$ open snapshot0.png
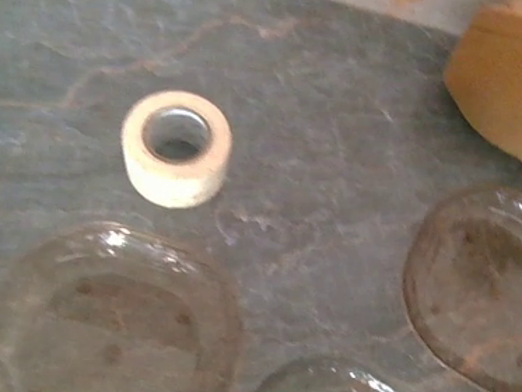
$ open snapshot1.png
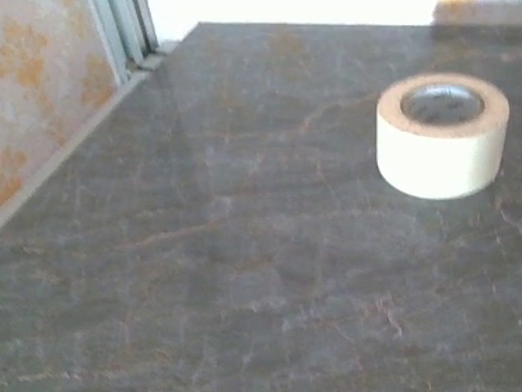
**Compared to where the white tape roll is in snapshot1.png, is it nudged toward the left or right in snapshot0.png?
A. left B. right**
A.

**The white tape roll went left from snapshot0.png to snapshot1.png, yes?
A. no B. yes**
A.

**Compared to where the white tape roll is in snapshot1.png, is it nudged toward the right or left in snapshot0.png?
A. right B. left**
B.

